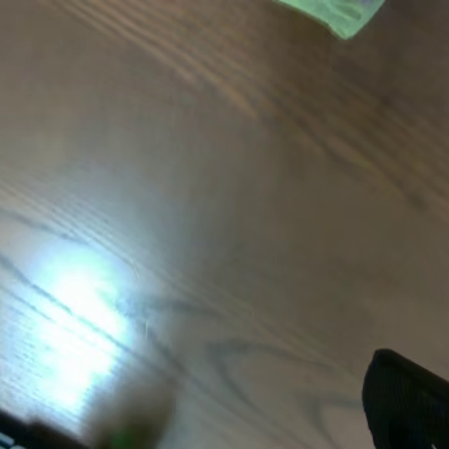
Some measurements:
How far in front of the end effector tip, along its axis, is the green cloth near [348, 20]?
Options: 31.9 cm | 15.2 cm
31.9 cm
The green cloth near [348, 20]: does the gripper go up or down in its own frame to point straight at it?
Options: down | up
up
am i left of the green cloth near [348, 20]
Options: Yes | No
Yes
